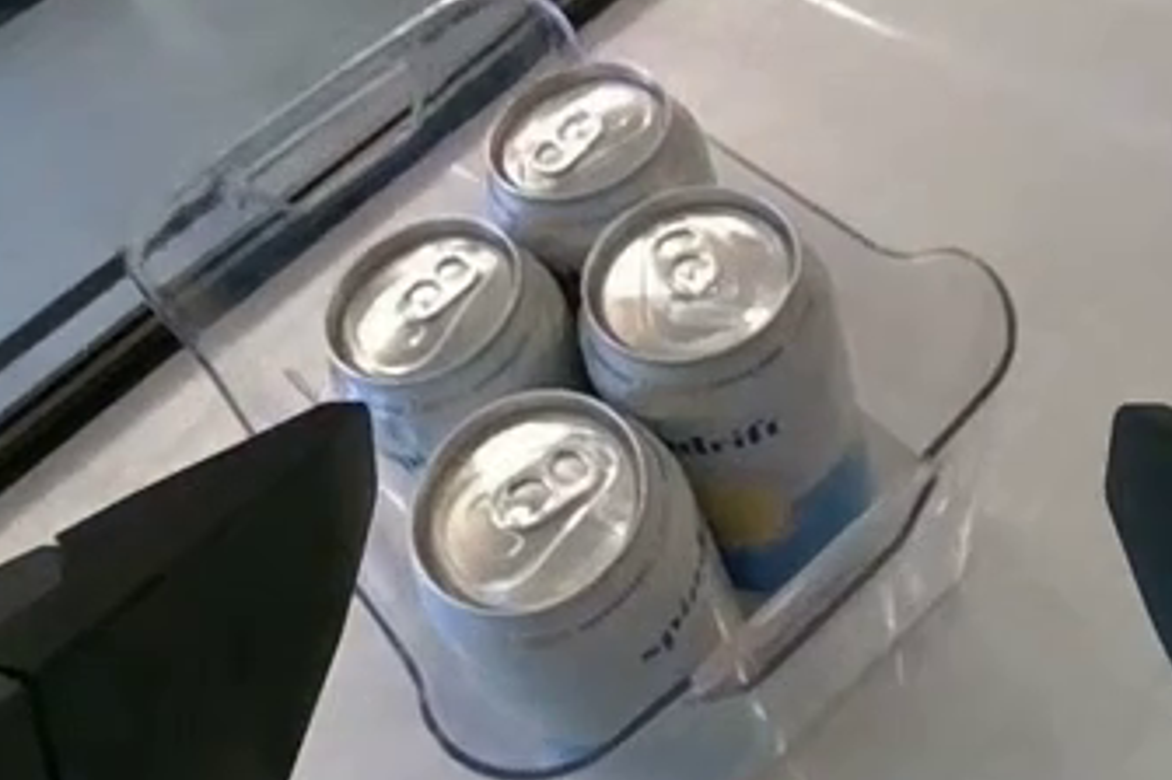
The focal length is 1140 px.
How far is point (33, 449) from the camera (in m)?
0.47
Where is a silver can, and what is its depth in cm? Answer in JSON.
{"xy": [582, 606], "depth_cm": 23.9}
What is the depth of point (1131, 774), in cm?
29.6
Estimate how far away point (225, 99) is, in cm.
220.0
